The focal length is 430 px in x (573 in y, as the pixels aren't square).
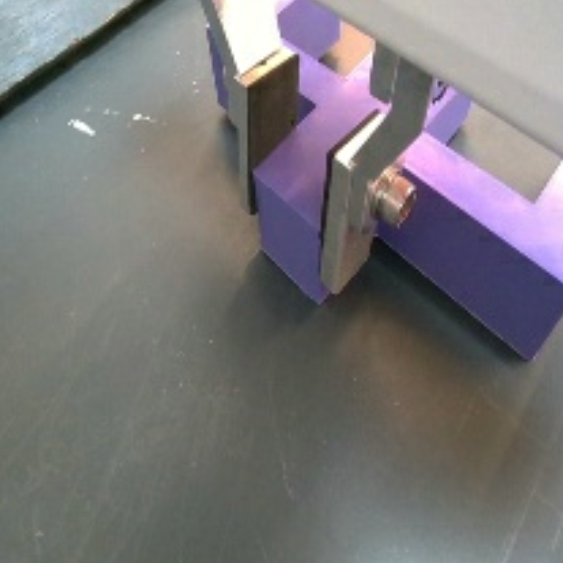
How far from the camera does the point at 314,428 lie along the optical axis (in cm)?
13.2

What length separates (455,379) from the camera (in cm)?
13.8

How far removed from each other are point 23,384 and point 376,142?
13.0 centimetres

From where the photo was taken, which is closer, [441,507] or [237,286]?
[441,507]

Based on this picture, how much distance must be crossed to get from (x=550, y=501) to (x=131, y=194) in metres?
0.174

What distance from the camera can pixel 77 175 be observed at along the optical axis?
0.636 feet

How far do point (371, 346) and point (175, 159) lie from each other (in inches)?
4.34

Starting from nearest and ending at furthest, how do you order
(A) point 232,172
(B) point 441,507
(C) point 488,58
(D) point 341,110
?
(C) point 488,58, (B) point 441,507, (D) point 341,110, (A) point 232,172

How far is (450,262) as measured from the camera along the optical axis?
151 mm

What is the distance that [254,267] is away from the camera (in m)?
0.163

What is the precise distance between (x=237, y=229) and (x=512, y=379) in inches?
4.19

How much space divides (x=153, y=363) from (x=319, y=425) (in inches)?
2.33

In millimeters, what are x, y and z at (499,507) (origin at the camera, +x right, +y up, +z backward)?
(62, -48, -118)

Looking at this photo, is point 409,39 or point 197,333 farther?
point 197,333

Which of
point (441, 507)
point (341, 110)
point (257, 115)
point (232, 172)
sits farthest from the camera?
point (232, 172)

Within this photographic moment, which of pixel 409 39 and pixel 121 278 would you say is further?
pixel 121 278

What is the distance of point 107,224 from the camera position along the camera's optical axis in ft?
0.585

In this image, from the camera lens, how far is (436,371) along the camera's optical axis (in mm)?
139

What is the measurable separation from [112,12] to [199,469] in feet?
0.682

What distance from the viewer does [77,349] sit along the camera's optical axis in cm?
15.0

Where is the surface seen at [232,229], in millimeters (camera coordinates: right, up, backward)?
(-20, 16, -173)

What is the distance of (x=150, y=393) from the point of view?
5.53 inches

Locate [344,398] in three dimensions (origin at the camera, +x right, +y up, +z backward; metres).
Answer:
(0.020, -0.028, -0.136)
